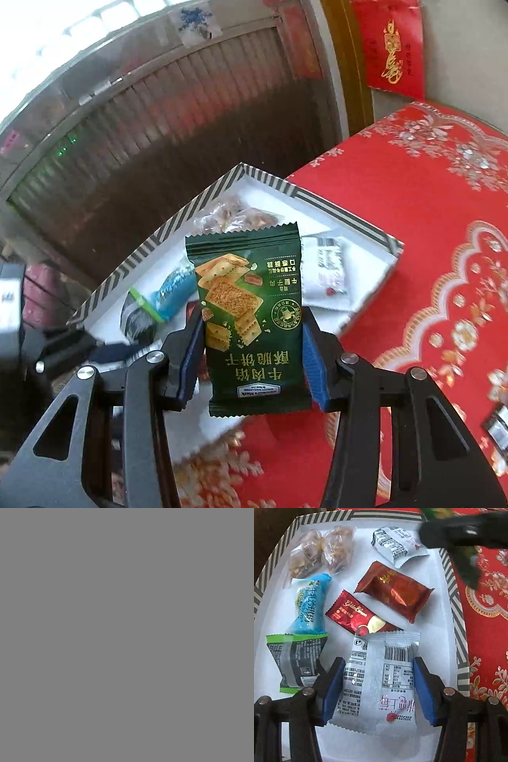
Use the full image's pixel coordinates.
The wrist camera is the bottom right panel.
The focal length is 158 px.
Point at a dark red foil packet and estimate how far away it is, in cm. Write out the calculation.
Location: (357, 615)
Edge pixels: (353, 635), (370, 610)
Size in the image = sqrt((370 - 353)^2 + (635 - 610)^2) = 30 px
Actual size: about 2.9 cm
Distance = focal length * actual size / size in the image = 158 * 2.9 / 30 = 15.3 cm
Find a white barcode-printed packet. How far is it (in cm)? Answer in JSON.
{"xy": [396, 543], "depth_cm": 17.8}
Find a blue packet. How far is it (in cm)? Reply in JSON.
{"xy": [310, 605], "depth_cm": 13.8}
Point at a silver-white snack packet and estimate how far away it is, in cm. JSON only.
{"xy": [380, 682], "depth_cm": 9.9}
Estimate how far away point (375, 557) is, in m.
0.194
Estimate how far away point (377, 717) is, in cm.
9.0
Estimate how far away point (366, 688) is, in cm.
9.7
